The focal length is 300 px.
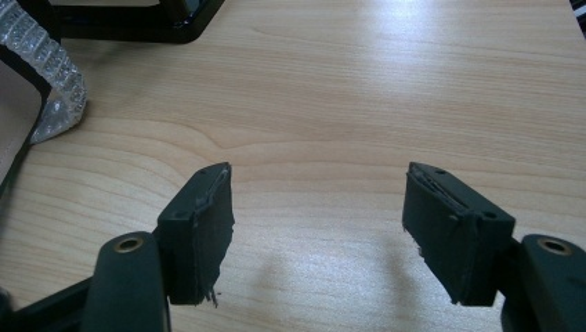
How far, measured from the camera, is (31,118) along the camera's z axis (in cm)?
18.4

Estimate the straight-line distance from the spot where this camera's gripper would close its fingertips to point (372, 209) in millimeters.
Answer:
41

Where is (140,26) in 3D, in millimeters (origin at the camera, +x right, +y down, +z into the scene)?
(-117, -107, 229)

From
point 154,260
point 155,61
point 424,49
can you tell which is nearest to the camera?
point 154,260

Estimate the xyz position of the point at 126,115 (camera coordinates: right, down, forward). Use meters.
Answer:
(-0.107, -0.032, 0.192)

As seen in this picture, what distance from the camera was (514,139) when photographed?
149 mm

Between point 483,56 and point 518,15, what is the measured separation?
5.0 centimetres

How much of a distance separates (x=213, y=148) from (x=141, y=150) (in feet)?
0.14

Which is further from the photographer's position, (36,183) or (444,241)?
(36,183)

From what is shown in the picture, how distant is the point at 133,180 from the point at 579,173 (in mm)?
219

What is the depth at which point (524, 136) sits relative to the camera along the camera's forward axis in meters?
0.15

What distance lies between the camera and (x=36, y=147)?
187 millimetres

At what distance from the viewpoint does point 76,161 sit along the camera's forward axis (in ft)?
0.58

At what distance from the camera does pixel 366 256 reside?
0.419 ft

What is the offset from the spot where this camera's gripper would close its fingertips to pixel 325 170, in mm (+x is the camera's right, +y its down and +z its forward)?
(8, -4, 40)

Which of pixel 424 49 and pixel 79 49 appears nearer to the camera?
pixel 424 49

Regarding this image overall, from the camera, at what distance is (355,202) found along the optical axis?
141mm

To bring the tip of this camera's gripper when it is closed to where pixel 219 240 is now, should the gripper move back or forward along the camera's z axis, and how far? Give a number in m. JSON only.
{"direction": "back", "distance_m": 0.029}

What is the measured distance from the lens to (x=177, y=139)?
0.18 meters

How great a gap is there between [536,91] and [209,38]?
0.21 m

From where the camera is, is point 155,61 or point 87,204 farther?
point 155,61

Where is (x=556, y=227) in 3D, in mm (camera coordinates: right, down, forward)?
(110, 26, 125)

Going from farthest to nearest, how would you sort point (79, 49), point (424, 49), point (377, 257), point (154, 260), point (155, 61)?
1. point (79, 49)
2. point (155, 61)
3. point (424, 49)
4. point (377, 257)
5. point (154, 260)

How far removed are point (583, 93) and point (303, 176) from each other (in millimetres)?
156

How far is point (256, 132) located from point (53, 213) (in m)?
0.12

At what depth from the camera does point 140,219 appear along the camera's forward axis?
150mm

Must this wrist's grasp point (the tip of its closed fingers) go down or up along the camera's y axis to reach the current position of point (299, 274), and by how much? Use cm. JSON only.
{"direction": "down", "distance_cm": 3.9}
